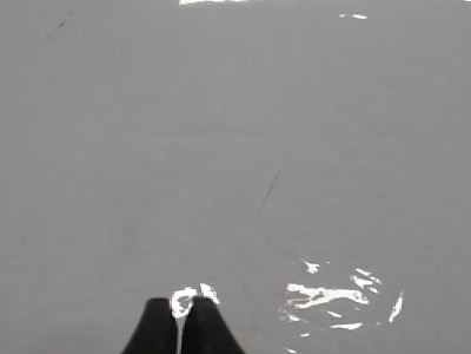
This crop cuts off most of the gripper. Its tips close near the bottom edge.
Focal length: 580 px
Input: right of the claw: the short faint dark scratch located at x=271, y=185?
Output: Yes.
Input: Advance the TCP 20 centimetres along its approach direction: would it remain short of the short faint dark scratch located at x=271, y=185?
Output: No.
